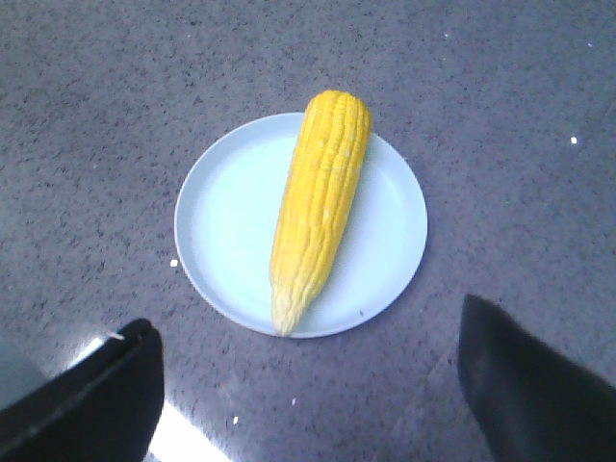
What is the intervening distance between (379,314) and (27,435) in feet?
0.941

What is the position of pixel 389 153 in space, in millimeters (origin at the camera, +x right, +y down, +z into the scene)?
(66, -52, 372)

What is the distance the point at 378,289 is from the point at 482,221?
104 millimetres

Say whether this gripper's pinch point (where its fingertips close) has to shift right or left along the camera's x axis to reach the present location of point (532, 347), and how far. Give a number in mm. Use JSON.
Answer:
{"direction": "right", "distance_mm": 41}

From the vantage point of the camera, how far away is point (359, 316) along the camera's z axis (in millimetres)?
325

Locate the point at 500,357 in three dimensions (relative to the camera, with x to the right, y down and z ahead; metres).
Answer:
(0.039, 0.028, 0.096)

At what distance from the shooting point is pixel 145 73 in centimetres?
43.1

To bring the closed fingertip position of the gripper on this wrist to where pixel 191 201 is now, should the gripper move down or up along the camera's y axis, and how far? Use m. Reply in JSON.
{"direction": "up", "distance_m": 0.046}

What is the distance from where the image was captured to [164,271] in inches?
13.81

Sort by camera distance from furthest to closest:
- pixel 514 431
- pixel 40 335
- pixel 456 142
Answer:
pixel 456 142 > pixel 40 335 > pixel 514 431

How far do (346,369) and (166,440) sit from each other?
124 mm

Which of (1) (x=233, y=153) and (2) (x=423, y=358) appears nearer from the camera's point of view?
(2) (x=423, y=358)

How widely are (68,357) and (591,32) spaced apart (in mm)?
529

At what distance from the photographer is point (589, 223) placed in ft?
1.212

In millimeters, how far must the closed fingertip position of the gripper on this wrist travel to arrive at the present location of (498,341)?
42

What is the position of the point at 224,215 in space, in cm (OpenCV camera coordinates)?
(-6.2, -0.4, 36.6)

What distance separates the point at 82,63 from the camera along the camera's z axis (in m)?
0.435

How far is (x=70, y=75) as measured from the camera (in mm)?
429

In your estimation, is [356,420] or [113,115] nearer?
[356,420]

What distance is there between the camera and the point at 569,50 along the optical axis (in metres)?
0.445

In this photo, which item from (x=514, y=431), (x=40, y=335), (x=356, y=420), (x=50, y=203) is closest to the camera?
(x=514, y=431)

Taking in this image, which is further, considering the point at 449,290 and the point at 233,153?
the point at 233,153

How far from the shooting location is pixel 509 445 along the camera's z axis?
9.4 centimetres

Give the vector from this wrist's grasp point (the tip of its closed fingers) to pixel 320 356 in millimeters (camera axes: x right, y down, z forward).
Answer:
(8, 62, 209)

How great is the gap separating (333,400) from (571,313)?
0.180 m

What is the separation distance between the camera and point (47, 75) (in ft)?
1.406

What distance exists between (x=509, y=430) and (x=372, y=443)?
232mm
